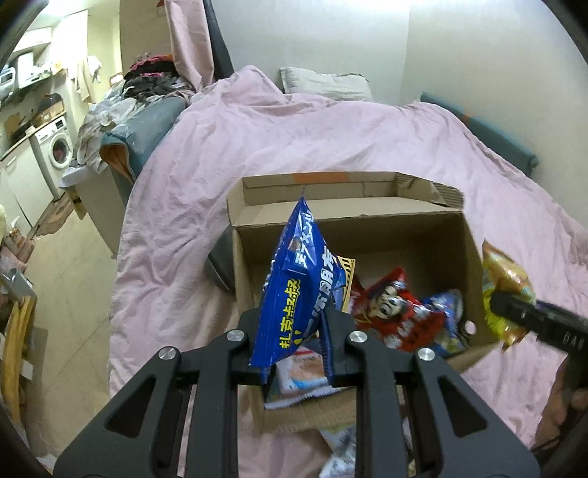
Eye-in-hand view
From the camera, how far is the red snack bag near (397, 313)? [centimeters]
~20.6 centimeters.
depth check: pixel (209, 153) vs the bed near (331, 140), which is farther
The bed near (331, 140).
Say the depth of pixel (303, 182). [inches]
~14.5 inches.
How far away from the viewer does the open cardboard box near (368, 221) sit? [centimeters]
~21.8 centimeters.
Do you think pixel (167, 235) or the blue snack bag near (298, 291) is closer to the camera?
The blue snack bag near (298, 291).
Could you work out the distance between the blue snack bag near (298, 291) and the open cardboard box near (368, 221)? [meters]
~0.153 meters.
